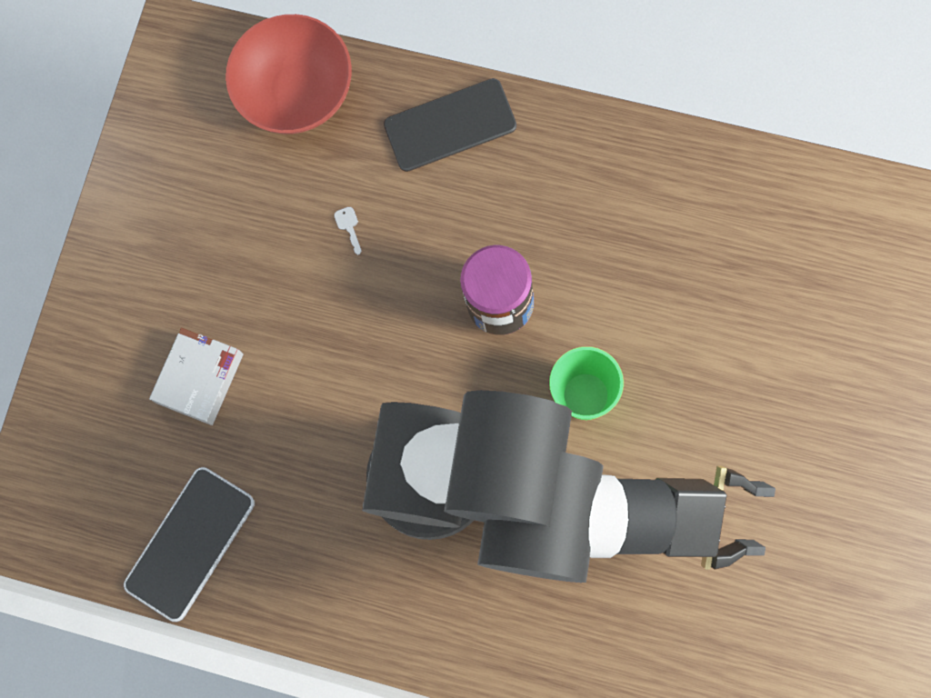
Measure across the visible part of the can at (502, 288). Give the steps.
Actual size ≈ 7.3 cm
Edges: (462, 293), (532, 286)
Apparent size = sqrt((532 - 462)^2 + (293 - 286)^2) = 70 px
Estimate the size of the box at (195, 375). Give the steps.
Actual size ≈ 8.7 cm
Edges: (180, 411), (212, 339)
Apparent size = sqrt((212 - 180)^2 + (411 - 339)^2) = 79 px
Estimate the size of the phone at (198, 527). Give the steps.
Actual size ≈ 15.8 cm
Edges: (149, 607), (228, 481)
Apparent size = sqrt((228 - 149)^2 + (607 - 481)^2) = 149 px
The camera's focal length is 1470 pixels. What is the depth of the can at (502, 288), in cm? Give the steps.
Distance = focal length * actual size / apparent size = 1470 * 7.3 / 70 = 153.3 cm
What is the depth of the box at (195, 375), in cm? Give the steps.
Distance = focal length * actual size / apparent size = 1470 * 8.7 / 79 = 161.9 cm
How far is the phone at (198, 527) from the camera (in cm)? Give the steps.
Distance = focal length * actual size / apparent size = 1470 * 15.8 / 149 = 155.9 cm
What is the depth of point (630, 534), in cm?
135.3
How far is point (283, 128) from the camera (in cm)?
167.0
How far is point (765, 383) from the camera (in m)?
1.59
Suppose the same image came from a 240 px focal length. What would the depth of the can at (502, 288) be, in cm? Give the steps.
Distance = focal length * actual size / apparent size = 240 * 7.3 / 70 = 25.0 cm
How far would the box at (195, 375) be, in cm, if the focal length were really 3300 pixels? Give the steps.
Distance = focal length * actual size / apparent size = 3300 * 8.7 / 79 = 363.4 cm
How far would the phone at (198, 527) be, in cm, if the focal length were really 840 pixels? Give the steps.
Distance = focal length * actual size / apparent size = 840 * 15.8 / 149 = 89.1 cm
